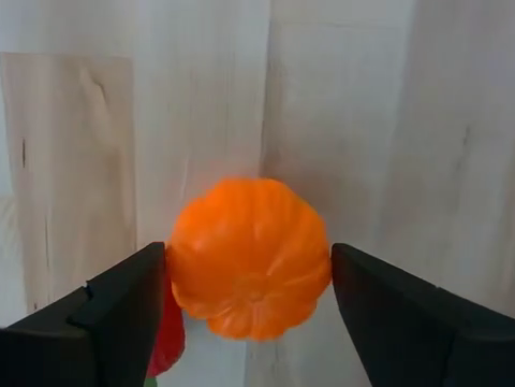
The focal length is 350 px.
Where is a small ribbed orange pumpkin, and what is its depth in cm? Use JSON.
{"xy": [247, 258], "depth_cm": 9.8}
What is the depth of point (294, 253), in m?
0.098
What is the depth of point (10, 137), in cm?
11.7
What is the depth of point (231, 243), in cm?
9.8
